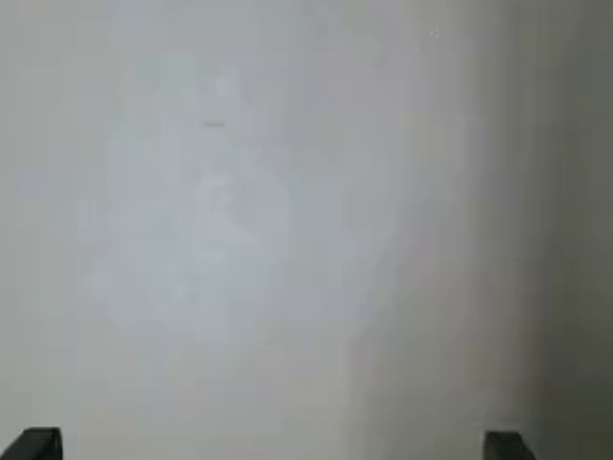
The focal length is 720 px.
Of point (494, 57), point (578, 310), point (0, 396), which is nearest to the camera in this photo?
point (494, 57)

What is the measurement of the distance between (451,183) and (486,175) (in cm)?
2.7

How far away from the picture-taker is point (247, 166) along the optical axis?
561 millimetres

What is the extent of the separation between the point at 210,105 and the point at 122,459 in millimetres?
330

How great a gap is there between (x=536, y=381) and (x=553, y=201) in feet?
0.504

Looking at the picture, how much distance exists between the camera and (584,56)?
51.4 cm

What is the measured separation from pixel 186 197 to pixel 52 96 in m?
0.131

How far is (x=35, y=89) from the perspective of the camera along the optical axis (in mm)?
559

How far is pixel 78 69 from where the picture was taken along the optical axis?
0.552m

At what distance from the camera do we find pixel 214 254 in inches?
23.02

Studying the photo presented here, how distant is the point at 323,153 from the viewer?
0.553 meters

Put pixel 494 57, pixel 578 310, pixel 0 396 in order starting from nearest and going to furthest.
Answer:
pixel 494 57 < pixel 578 310 < pixel 0 396

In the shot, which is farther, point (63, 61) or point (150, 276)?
point (150, 276)

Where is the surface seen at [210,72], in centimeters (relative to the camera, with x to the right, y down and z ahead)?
(-7.3, -12.1, 54.3)

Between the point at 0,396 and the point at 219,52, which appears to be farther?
the point at 0,396

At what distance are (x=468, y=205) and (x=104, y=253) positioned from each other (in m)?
0.298

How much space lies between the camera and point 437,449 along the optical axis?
24.28 inches

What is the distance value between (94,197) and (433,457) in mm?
360

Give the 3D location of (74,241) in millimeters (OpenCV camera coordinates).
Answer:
(-192, 9, 593)

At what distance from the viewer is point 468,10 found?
51.3 cm

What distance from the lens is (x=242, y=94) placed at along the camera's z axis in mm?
546

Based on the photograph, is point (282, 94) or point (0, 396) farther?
point (0, 396)

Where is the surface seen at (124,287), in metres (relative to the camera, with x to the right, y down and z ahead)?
(-0.152, 0.048, 0.601)
